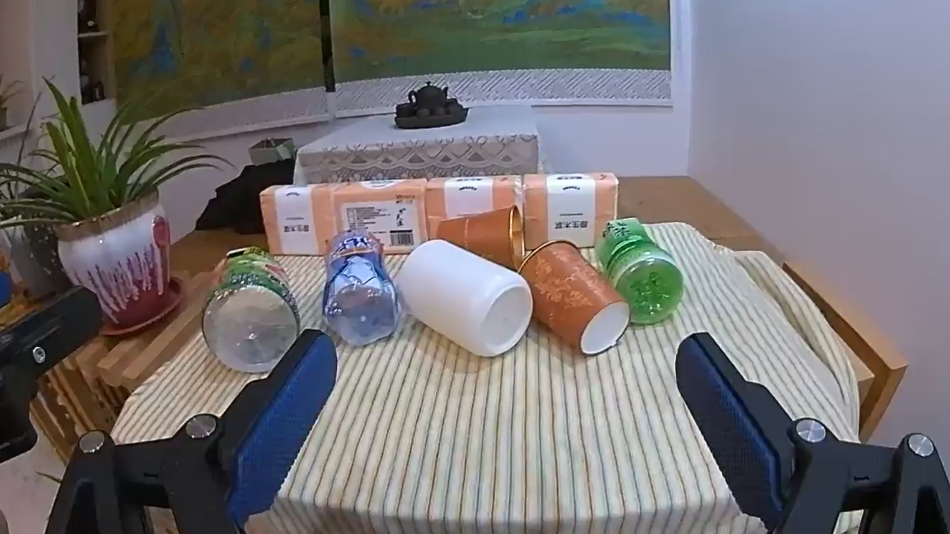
Which side of the green bottle at (643, 271), right or left from the camera's view, is nearer to the white cup at (472, 300) for a hand to reach in? left
If the green bottle at (643, 271) were nudged toward the picture's centre line, which way would it travel, left or right? left
